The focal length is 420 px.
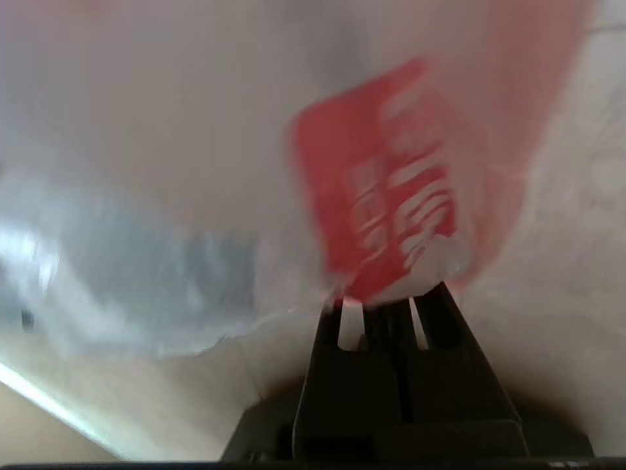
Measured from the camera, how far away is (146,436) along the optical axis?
859 mm

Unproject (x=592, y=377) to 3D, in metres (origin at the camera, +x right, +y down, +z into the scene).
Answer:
(0.329, 0.168, 0.469)

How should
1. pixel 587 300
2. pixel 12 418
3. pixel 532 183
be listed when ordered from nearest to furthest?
1. pixel 532 183
2. pixel 587 300
3. pixel 12 418

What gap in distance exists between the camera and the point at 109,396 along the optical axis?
79.2 cm

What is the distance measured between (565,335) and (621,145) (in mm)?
228

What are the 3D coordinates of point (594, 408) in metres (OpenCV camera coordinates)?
(0.354, 0.219, 0.500)

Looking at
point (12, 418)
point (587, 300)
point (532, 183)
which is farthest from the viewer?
point (12, 418)

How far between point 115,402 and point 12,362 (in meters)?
0.200

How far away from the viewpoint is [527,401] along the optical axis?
522 millimetres

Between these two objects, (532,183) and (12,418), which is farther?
(12,418)

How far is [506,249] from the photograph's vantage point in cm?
39.8

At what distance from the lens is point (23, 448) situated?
860 mm

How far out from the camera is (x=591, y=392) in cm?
48.4

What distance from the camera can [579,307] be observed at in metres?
0.417

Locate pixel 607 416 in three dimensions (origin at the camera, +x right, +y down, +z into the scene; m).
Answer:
(0.374, 0.231, 0.503)

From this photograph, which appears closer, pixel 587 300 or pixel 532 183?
pixel 532 183

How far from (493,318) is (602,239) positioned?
142 millimetres

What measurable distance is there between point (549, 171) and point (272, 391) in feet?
1.632

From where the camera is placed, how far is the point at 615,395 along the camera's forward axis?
0.476m

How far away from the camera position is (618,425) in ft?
1.664

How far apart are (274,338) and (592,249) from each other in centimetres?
39.1

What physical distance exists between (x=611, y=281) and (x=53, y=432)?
3.392ft
